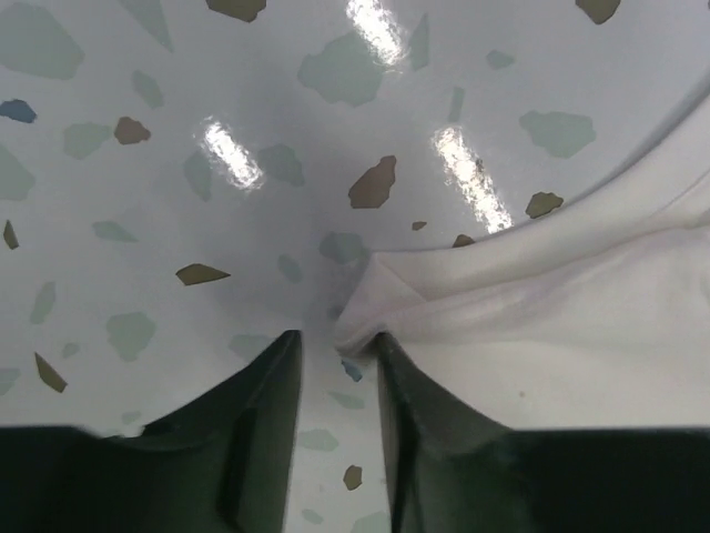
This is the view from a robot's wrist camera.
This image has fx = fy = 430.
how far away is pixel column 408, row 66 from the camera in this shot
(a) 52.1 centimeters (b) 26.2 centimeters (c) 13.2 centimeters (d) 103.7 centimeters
c

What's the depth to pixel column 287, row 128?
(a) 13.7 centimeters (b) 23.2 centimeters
a

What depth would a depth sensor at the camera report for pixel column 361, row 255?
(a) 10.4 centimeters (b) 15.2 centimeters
b

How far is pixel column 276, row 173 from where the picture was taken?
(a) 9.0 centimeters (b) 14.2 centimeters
b

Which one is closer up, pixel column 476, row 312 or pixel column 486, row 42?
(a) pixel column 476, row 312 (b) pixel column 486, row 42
b

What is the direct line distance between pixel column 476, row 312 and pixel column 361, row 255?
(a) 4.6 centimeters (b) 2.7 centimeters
a

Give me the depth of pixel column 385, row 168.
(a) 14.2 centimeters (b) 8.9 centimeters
a

